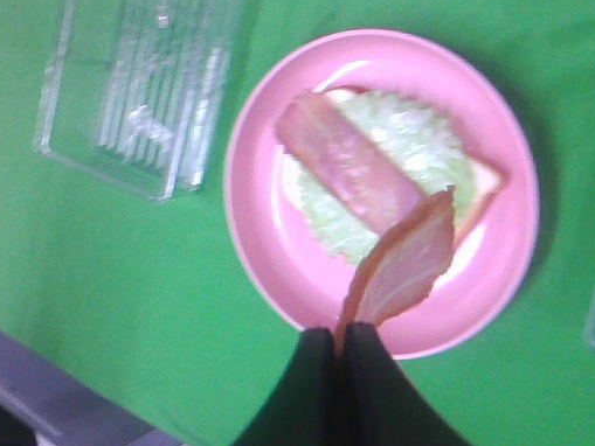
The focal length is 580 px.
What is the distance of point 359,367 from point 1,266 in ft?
1.857

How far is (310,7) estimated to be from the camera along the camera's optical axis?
0.412 metres

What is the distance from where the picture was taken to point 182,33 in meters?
0.462

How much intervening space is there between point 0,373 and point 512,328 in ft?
3.319

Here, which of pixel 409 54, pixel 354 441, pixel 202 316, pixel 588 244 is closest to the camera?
pixel 354 441

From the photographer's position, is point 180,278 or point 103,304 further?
point 103,304

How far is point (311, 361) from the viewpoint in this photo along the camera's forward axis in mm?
100

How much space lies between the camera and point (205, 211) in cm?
46.3

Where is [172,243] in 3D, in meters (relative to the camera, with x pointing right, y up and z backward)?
(-0.101, -0.017, -0.481)

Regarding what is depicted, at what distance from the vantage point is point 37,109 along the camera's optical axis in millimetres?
546

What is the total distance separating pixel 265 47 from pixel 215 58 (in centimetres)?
4.3

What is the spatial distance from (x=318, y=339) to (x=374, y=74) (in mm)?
304

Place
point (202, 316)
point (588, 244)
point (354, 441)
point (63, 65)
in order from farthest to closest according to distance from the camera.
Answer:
point (63, 65), point (202, 316), point (588, 244), point (354, 441)

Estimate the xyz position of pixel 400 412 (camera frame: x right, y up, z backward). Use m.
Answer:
(0.015, -0.027, -0.083)

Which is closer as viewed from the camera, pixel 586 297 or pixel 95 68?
pixel 586 297

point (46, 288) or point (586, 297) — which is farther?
point (46, 288)

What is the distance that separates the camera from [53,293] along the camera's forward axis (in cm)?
55.0

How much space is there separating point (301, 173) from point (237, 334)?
0.478 feet

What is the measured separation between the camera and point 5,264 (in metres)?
0.578

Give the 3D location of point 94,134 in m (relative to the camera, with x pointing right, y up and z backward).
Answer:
(-0.172, 0.075, -0.508)

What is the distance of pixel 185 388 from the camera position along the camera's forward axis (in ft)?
1.588

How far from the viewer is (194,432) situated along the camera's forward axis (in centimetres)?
48.2

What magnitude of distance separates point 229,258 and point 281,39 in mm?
169
